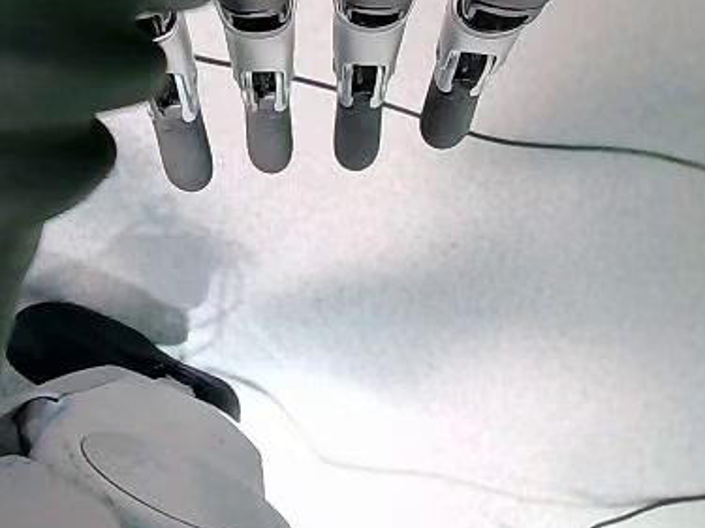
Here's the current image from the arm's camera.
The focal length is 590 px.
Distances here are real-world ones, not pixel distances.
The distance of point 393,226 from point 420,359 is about 0.129 m.
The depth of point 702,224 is 0.666 m.
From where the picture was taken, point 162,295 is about 0.500 m away.
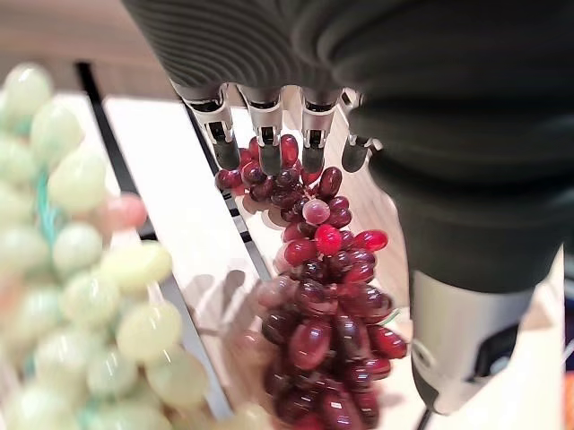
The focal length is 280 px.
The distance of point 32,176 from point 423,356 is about 0.189 m.
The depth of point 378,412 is 0.166 m.
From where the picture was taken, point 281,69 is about 0.076 m away.
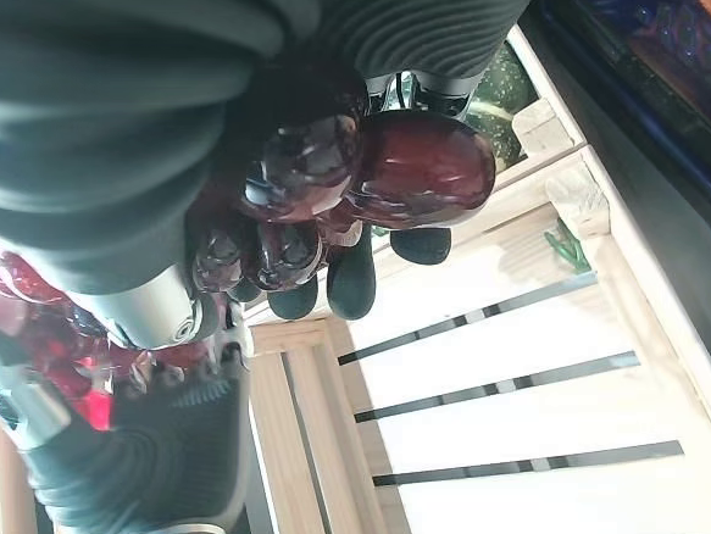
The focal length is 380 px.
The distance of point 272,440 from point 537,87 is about 0.382 m.
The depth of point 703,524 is 0.299 m.
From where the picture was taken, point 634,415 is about 0.330 m away.
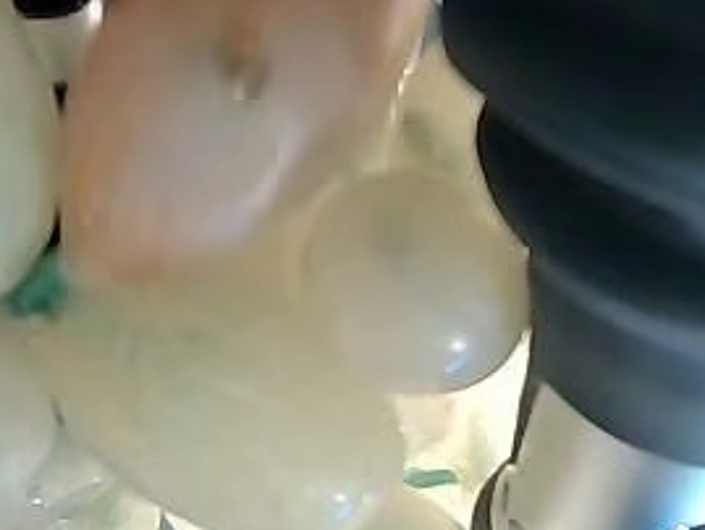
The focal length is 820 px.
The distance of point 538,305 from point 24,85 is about 0.051 m.
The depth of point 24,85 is 0.077 m.
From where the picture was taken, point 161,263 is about 0.080 m away.
